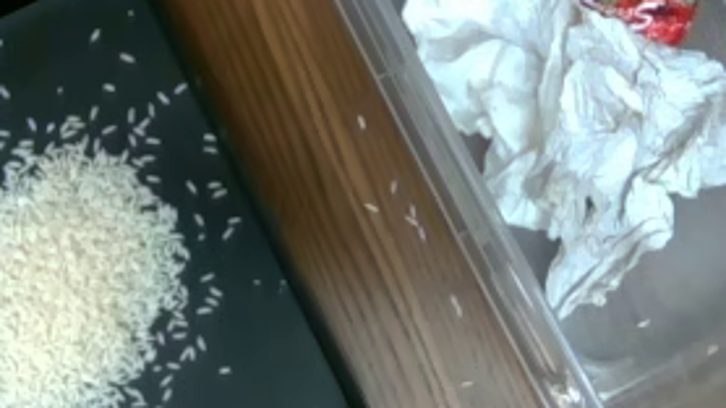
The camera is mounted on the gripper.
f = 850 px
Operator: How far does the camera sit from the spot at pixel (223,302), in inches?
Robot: about 15.9 inches
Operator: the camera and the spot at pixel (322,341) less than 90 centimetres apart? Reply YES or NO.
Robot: YES
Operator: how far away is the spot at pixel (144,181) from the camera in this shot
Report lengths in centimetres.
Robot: about 40.3 centimetres
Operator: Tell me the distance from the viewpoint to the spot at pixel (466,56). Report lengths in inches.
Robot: about 14.8 inches
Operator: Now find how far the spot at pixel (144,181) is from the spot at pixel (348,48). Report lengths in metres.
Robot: about 0.115 metres
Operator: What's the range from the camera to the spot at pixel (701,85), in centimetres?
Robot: about 40.0 centimetres
